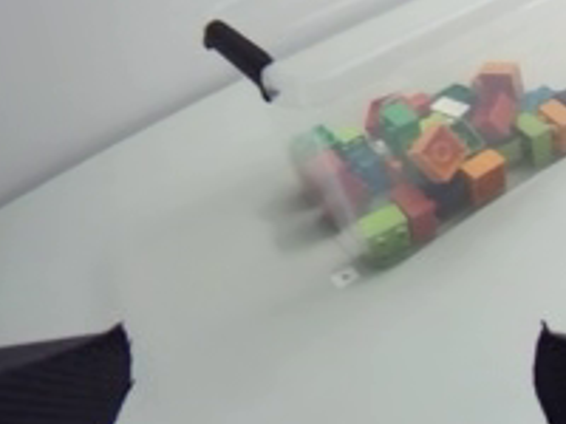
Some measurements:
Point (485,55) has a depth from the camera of 38.2 centimeters.
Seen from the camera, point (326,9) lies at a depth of 50.1 centimeters.
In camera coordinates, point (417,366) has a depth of 39.0 centimeters.
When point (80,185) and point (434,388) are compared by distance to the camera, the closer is point (434,388).
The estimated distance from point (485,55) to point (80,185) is 48.0 centimeters.
